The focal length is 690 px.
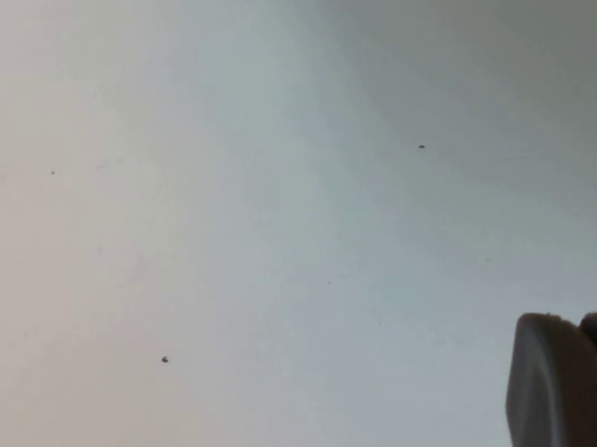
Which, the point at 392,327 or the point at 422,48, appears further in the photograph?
the point at 422,48

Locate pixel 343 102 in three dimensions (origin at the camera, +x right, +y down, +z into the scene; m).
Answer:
(0.024, -0.063, 0.361)

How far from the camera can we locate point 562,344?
10.0cm

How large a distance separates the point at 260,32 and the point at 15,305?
0.21 meters

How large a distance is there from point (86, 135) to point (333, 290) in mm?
173

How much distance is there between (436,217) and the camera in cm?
29.9

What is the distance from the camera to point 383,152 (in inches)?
13.06

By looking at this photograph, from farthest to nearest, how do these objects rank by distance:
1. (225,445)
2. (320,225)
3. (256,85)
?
(256,85) > (320,225) > (225,445)

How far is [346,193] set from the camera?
1.041ft

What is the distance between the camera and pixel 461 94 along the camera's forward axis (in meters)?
0.35

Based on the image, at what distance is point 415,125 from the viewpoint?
1.120 ft

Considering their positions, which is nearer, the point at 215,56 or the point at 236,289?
the point at 236,289

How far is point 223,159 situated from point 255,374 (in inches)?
4.84

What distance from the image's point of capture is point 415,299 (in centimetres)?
27.3

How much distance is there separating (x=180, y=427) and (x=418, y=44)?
245 mm

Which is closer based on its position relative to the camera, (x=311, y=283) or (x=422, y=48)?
(x=311, y=283)

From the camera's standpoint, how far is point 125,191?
13.34 inches

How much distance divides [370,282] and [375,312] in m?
0.01

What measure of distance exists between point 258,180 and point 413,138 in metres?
0.08

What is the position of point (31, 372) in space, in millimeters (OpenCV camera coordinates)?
(-106, 60, 278)

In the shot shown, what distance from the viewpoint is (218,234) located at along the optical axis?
31.2 centimetres

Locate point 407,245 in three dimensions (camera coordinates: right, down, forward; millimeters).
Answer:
(46, 9, 292)

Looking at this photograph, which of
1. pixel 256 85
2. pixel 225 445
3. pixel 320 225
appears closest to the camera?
pixel 225 445
